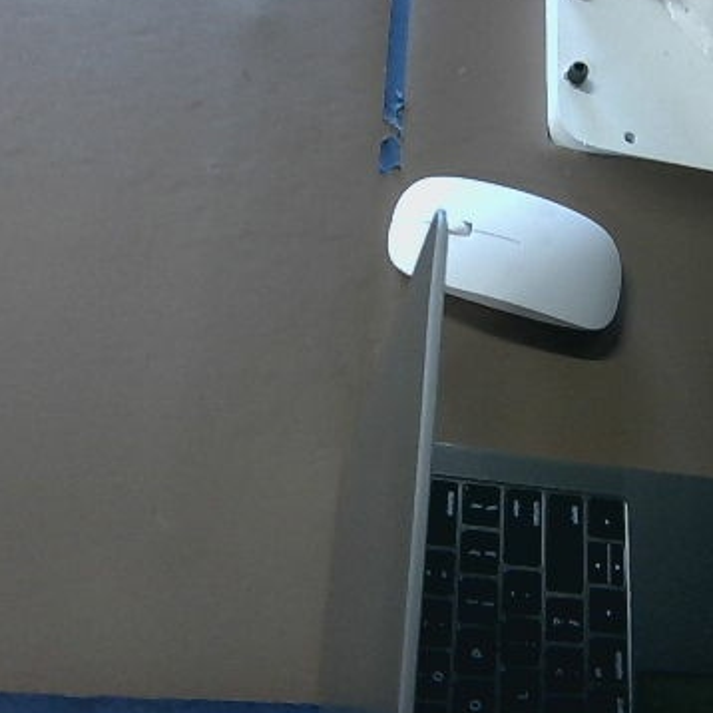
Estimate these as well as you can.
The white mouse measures 53 mm across.
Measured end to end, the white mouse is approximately 104 mm.
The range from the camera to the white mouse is 394 mm.
